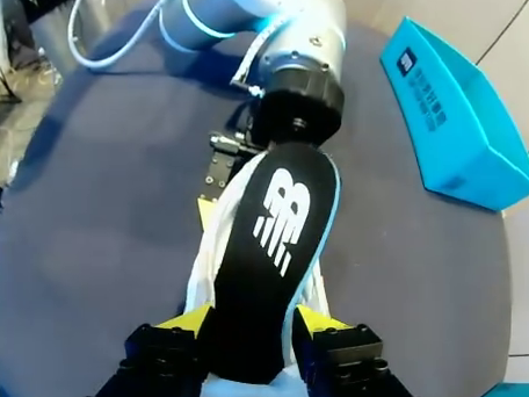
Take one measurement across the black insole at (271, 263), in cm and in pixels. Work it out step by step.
Actual size: about 5.6 cm
Edge pixels: (226, 248), (307, 275)
Size in the image = sqrt((307 - 226)^2 + (275 - 248)^2) = 85 px
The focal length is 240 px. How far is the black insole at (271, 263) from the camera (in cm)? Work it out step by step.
Distance from the camera = focal length * actual size / size in the image = 240 * 5.6 / 85 = 15.8 cm
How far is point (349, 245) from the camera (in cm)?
27.2
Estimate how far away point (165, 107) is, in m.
0.30
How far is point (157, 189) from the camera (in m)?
0.26
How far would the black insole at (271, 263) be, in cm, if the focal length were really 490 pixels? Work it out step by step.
Distance from the camera = focal length * actual size / size in the image = 490 * 5.6 / 85 = 32.3 cm
